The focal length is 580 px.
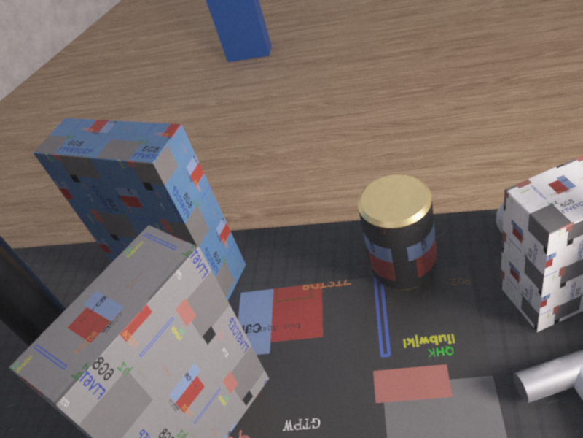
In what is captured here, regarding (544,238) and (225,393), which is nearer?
(544,238)

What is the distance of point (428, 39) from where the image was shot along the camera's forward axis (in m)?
2.252

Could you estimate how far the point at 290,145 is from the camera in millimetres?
2000

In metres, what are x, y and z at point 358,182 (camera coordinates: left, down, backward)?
(-0.206, -0.114, -1.800)

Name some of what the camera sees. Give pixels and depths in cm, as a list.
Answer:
- can [398,231]: 56.4 cm
- box [148,350]: 43.9 cm

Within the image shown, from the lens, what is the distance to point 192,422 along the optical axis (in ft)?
1.681

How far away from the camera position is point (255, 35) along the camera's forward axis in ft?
7.785

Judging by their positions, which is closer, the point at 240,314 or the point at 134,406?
the point at 134,406

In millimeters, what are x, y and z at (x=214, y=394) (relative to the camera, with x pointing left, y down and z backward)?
(70, 159, -529)

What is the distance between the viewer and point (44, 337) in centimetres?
42.5

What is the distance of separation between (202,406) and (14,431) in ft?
0.836

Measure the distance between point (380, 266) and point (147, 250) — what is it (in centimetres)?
26.2

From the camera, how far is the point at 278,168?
1.930 m

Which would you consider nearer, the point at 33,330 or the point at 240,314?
the point at 33,330

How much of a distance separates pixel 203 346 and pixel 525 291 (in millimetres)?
307

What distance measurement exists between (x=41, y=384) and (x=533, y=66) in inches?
78.07

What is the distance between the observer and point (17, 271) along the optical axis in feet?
1.480

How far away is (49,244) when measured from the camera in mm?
1939
